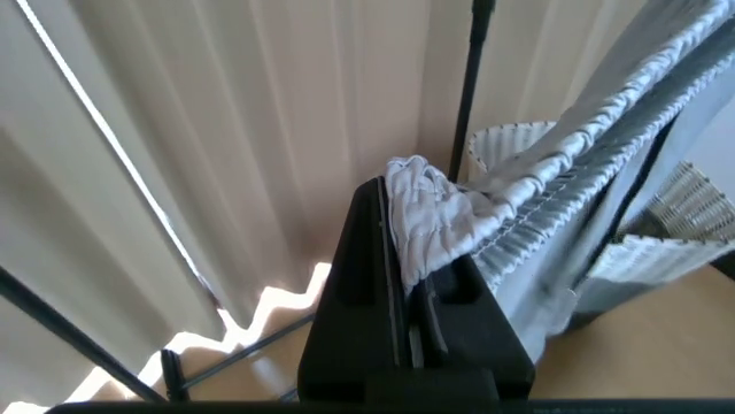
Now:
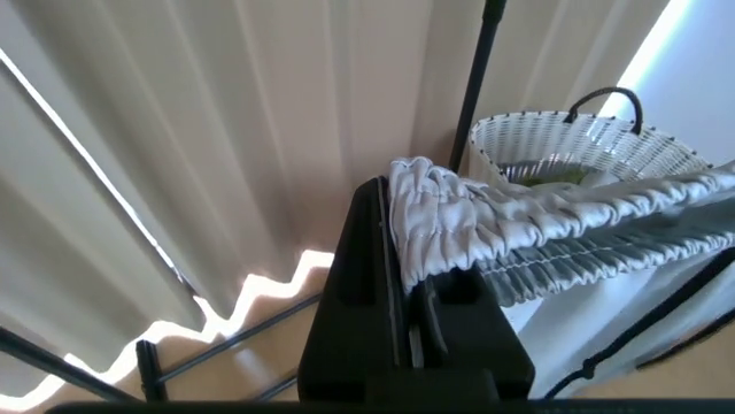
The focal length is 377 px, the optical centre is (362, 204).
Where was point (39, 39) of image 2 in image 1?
[105, 71]
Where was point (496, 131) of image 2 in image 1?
[492, 143]
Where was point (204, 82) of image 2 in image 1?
[232, 104]
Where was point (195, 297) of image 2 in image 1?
[218, 308]
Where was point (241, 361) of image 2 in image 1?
[258, 369]
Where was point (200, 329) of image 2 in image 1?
[221, 339]
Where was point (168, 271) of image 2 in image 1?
[194, 280]
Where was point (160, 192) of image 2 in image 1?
[190, 204]
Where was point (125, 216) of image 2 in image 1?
[160, 226]
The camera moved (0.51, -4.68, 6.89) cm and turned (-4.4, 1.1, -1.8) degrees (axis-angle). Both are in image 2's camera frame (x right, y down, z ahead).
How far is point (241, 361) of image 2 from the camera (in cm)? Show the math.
Match in image 1: (258, 369)
Lens distortion: small
Without the rotation = (258, 369) rotated by (4.4, -1.1, 1.8) degrees = (249, 333)
Disparity in y = 333 - 361 = -28 px
Pixels from centre = 333 - 204 = 129 px
Depth = (focal length * move down - pixels from centre * move ahead) / disparity = (377 * (-4.68) - 129 * 6.89) / (-28) = (-1764.36 - 888.81) / (-28) = -2653.17 / (-28) = 94.8 cm
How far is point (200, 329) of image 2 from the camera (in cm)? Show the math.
Match in image 1: (221, 339)
Lens distortion: small
Without the rotation = (221, 339) rotated by (4.4, -1.1, 1.8) degrees = (212, 304)
Disparity in y = 304 - 329 = -25 px
Pixels from centre = 304 - 204 = 100 px
Depth = (focal length * move down - pixels from centre * move ahead) / disparity = (377 * (-4.68) - 100 * 6.89) / (-25) = (-1764.36 - 689) / (-25) = -2453.36 / (-25) = 98.1 cm
